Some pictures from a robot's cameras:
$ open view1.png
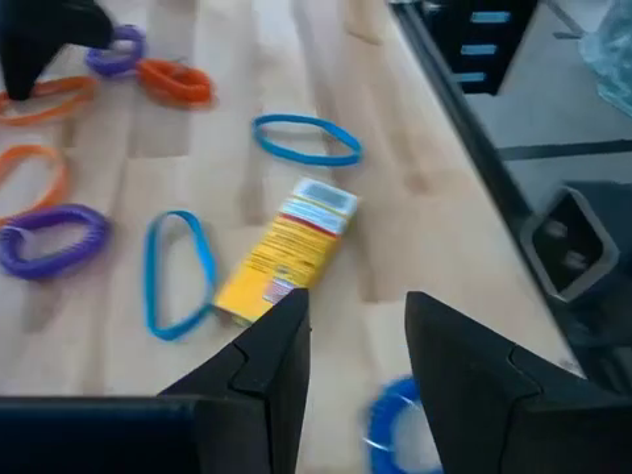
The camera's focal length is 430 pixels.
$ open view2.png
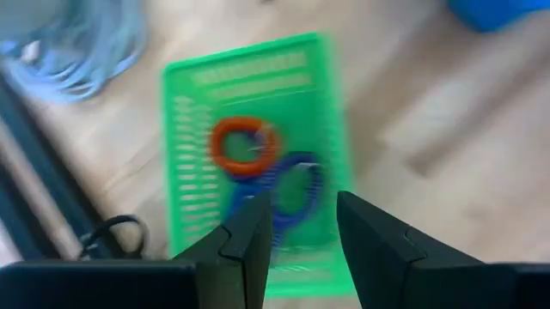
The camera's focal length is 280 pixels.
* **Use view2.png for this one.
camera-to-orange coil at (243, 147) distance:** 22.3 cm.
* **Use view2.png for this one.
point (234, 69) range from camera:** 19.1 cm.
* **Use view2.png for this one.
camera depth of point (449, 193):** 19.5 cm.
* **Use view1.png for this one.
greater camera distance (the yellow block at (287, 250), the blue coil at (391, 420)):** The yellow block.
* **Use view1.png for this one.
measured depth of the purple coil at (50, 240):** 22.9 cm.
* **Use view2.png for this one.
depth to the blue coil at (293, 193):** 21.3 cm.
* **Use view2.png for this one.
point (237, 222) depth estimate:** 7.6 cm.
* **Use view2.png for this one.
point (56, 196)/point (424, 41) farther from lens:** Point (56, 196).
